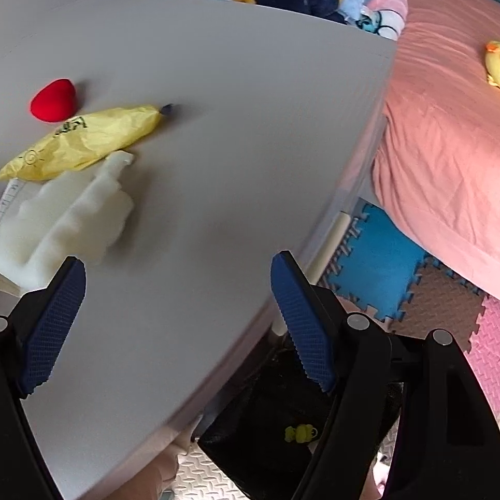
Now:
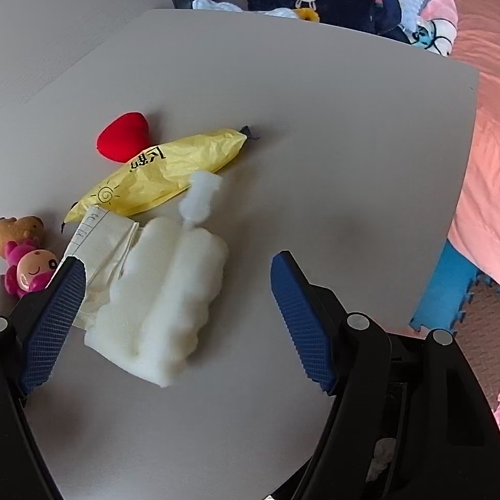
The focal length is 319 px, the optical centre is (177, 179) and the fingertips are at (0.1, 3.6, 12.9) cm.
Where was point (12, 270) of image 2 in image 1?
out of view
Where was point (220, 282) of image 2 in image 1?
[119, 234]
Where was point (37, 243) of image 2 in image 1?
out of view
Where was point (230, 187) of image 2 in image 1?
[142, 160]
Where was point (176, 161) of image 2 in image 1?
[96, 131]
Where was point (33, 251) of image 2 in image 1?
out of view
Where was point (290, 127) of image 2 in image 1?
[209, 107]
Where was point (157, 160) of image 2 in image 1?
[79, 129]
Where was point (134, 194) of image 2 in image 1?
[57, 159]
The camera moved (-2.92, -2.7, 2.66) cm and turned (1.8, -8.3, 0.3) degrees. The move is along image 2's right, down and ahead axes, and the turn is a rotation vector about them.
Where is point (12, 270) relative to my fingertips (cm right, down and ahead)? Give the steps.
Match in image 1: out of view, so can't triangulate
Depth ≈ 17.9 cm
Right of the camera ≈ -10.6 cm
Down from the camera ≈ 5.9 cm
From the fingertips = (right, down, depth) − fingertips = (-10.6, 5.9, 17.9) − (0.1, 3.6, 12.9) = (-10.7, 2.3, 5.0) cm
If I closed now, would that point be between the fingertips? no
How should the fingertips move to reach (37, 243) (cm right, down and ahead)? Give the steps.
Match in image 1: out of view, so can't triangulate
Depth ≈ 21.7 cm
Right of the camera ≈ -10.4 cm
Down from the camera ≈ 4.8 cm
From the fingertips = (right, down, depth) − fingertips = (-10.4, 4.8, 21.7) − (0.1, 3.6, 12.9) = (-10.5, 1.2, 8.8) cm
If I closed now, would that point be between the fingertips? no
